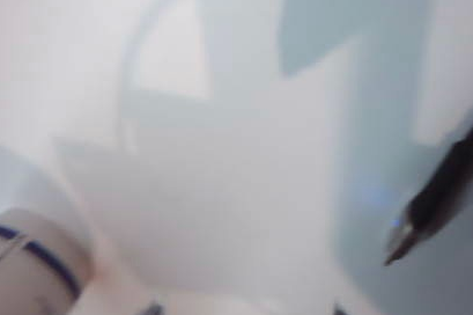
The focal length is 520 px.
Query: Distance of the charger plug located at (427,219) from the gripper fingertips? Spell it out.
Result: Six centimetres
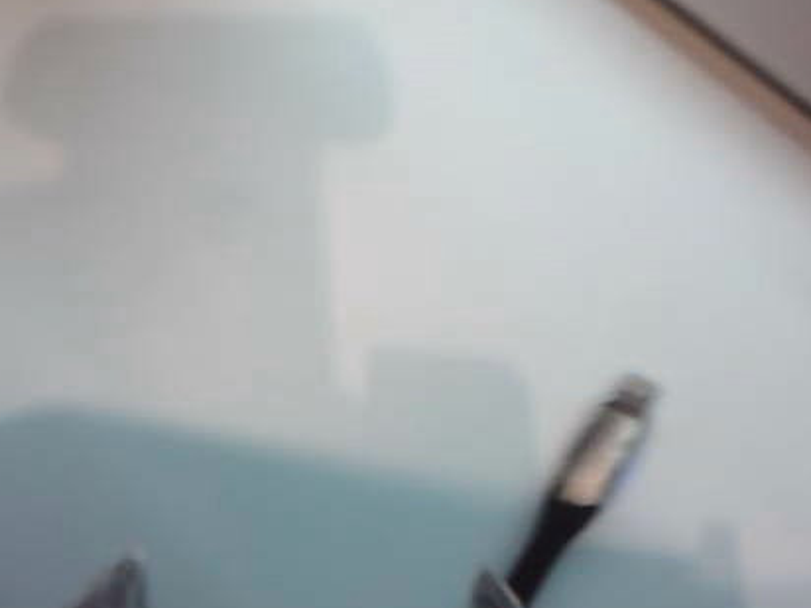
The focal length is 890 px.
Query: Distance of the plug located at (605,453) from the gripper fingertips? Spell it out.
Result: Nine centimetres
